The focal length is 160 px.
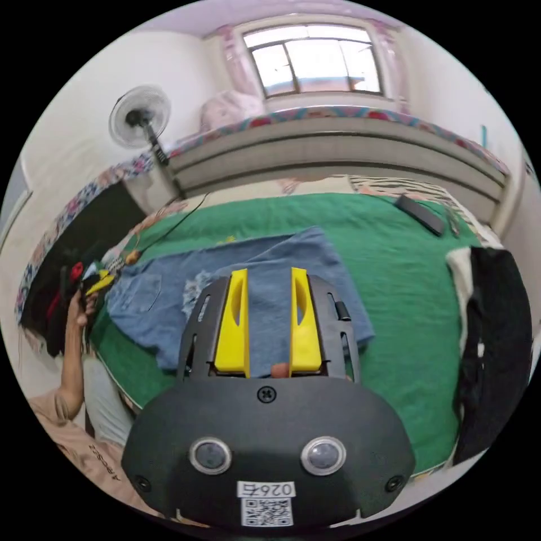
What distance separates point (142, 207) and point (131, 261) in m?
0.97

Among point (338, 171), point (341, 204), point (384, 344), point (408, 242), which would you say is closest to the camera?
point (384, 344)

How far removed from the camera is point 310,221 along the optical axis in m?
0.47

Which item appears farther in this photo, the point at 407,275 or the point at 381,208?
the point at 381,208

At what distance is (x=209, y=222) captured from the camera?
0.62 m

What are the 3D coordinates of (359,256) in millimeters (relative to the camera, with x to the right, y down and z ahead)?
(214, -46, 343)

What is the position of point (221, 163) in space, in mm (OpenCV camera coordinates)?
(-448, -1015, 1192)

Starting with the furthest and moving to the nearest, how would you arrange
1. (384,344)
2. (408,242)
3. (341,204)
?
(341,204), (408,242), (384,344)

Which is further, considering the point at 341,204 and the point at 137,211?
the point at 137,211

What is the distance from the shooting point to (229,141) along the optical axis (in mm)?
1026

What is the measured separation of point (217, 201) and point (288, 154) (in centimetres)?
78.1

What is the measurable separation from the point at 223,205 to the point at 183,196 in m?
1.03

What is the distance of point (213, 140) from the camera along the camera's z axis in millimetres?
1025

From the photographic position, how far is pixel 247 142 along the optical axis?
3.353ft

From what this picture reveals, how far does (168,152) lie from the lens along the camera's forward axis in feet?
3.73

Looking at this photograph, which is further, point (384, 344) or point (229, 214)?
point (229, 214)

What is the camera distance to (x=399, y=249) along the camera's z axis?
1.054 feet

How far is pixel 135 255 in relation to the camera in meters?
0.64

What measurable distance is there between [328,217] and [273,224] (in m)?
0.18

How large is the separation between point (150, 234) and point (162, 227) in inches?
4.08

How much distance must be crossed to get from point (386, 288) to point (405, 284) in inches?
1.94

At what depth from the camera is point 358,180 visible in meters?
0.60

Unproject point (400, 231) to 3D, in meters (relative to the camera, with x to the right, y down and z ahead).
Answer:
(0.374, -0.124, 0.354)
